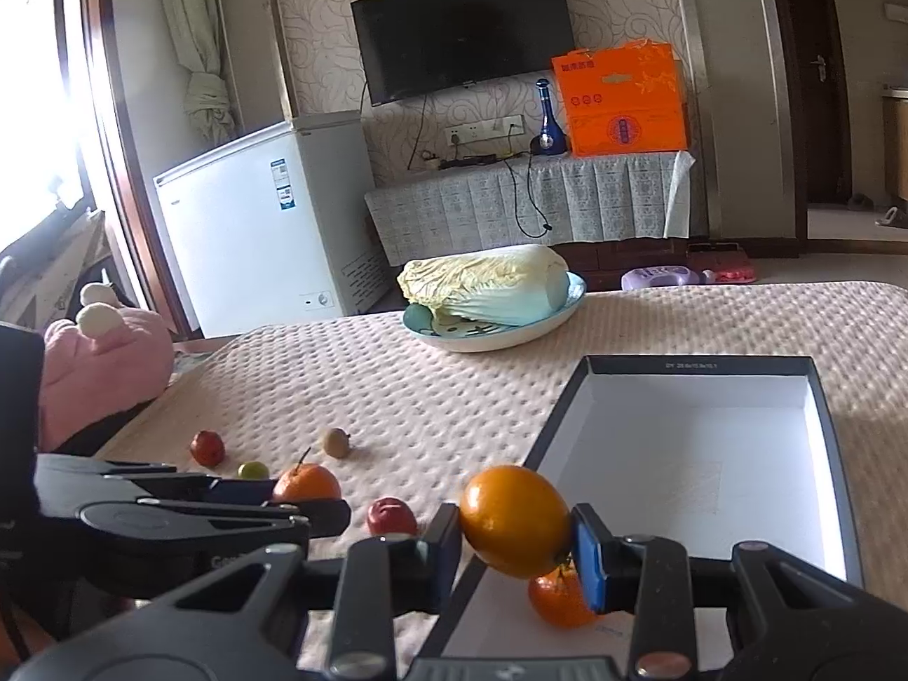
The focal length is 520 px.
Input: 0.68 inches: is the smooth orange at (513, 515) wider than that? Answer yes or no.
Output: yes
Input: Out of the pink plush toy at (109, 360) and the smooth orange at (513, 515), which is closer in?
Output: Closer: the smooth orange
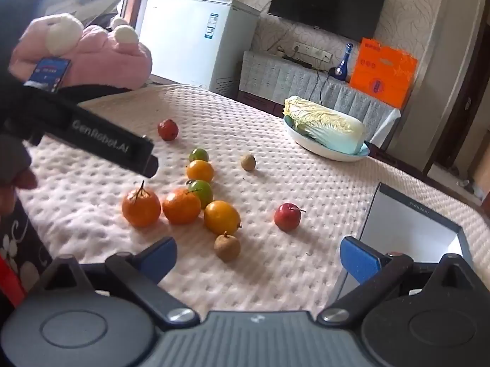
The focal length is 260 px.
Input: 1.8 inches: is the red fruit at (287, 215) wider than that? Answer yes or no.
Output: no
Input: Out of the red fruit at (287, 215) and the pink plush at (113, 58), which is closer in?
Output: Closer: the red fruit
